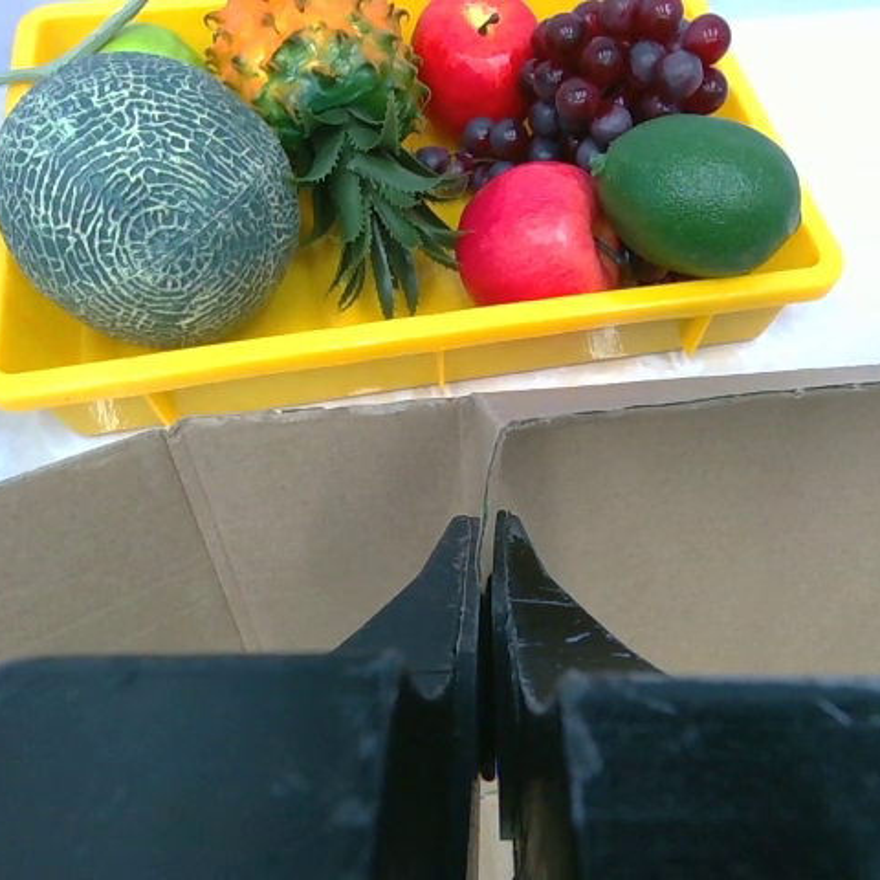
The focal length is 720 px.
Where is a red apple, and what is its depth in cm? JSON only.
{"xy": [534, 224], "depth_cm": 30.3}
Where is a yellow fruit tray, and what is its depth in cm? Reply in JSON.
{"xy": [305, 352], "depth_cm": 28.5}
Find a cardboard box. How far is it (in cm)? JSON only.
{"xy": [847, 521], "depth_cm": 19.4}
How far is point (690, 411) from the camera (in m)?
0.169
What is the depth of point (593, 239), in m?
0.308
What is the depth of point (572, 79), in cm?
32.9
